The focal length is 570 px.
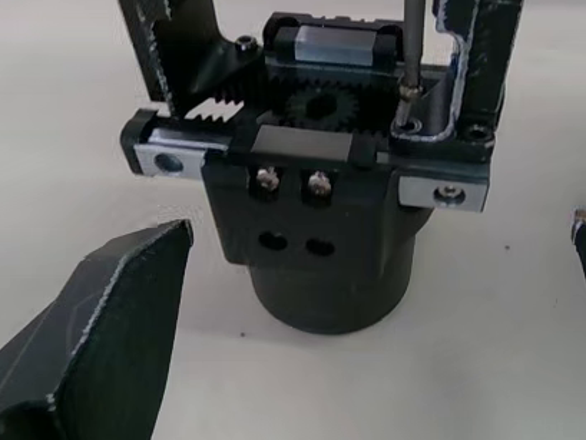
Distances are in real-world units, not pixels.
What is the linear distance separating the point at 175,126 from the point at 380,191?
0.153 ft

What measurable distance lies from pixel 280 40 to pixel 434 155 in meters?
0.048

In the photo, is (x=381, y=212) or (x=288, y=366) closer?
(x=381, y=212)

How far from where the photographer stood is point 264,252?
11.7cm

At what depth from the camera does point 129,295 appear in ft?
0.244

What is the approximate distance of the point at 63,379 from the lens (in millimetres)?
60

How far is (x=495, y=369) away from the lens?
14.3 centimetres

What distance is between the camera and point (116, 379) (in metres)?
0.070

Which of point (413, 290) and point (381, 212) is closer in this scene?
point (381, 212)

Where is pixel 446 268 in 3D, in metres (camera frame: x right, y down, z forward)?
(0.045, 0.014, 0.164)

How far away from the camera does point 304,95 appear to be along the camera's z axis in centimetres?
12.5

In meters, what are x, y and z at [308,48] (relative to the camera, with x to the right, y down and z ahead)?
(0.004, -0.039, 0.128)

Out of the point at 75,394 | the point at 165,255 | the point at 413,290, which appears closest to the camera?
the point at 75,394

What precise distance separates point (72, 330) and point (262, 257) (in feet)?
0.184

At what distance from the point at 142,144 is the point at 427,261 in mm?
90

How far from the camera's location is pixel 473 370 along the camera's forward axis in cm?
14.3

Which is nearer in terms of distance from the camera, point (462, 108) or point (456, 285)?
point (462, 108)

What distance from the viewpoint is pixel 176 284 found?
0.092 meters

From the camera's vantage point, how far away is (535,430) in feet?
0.432

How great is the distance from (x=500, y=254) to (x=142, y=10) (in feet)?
0.396

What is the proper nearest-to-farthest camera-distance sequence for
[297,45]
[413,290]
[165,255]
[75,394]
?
[75,394], [165,255], [297,45], [413,290]

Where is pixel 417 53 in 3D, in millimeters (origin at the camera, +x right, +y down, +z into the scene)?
(24, -32, 106)
